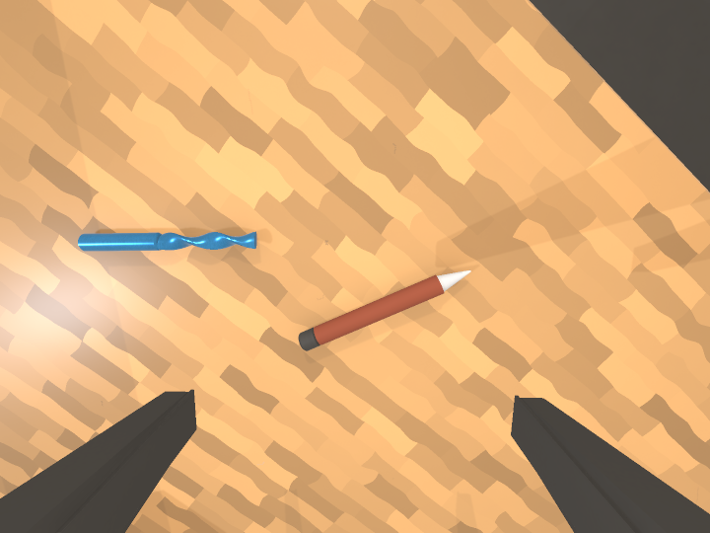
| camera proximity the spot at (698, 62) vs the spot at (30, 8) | The spot at (30, 8). |
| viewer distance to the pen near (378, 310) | 6.5 inches. |
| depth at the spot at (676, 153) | 33.9 inches. |
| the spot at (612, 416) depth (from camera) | 7.3 inches. |
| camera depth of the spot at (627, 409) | 7.3 inches. |
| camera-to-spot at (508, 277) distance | 6.7 inches. |
